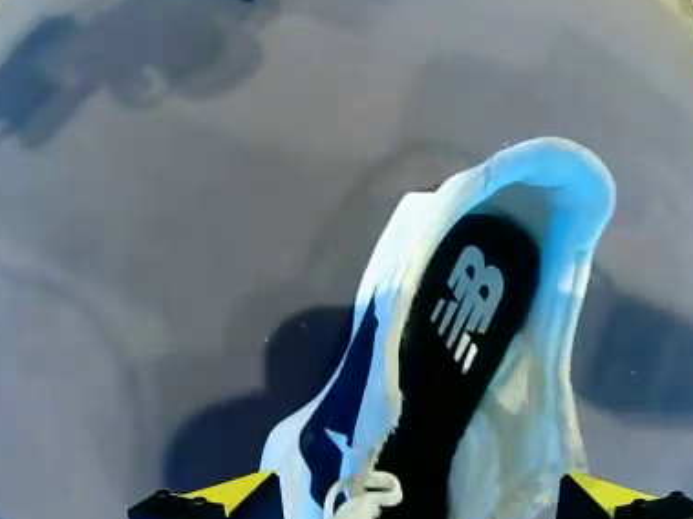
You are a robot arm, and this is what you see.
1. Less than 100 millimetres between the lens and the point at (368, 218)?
No.
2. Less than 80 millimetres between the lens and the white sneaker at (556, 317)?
No.
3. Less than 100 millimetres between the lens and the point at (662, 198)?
No.
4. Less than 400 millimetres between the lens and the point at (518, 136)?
Yes.
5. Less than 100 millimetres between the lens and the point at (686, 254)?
No.
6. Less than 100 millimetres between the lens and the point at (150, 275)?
No.
